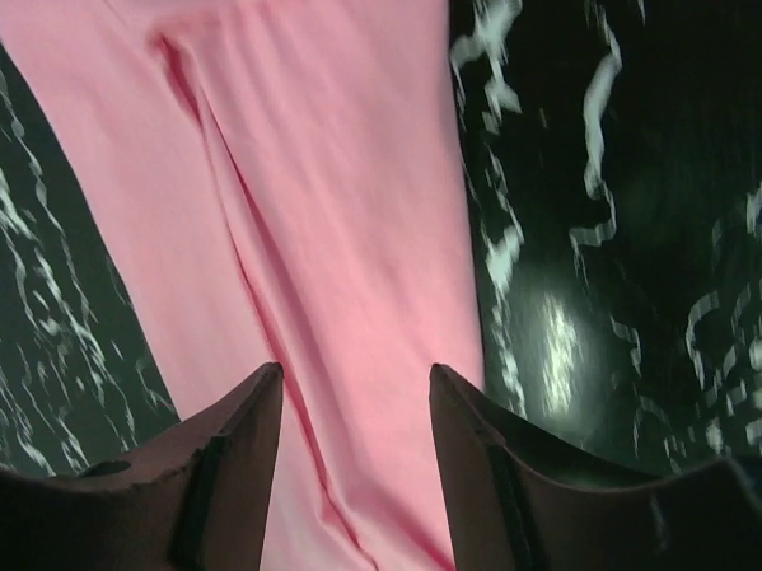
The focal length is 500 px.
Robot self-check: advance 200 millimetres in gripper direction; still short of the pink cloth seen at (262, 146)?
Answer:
No.
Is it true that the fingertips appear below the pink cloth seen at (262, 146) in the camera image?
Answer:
Yes.
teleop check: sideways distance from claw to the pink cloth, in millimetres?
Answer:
45 millimetres to the left.
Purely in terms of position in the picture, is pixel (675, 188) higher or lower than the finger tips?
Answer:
Higher.
